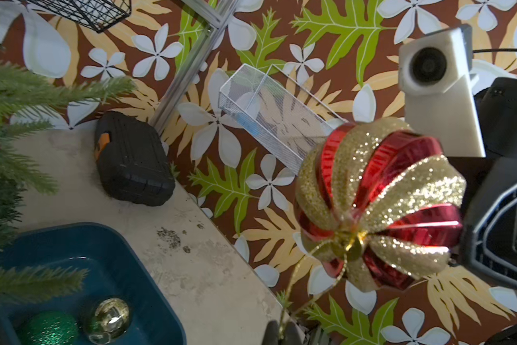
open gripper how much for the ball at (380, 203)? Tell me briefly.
About 2.6 inches across.
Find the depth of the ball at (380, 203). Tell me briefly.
Close to 3.8 inches.
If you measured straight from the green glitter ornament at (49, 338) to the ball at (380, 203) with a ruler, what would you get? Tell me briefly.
~14.9 inches
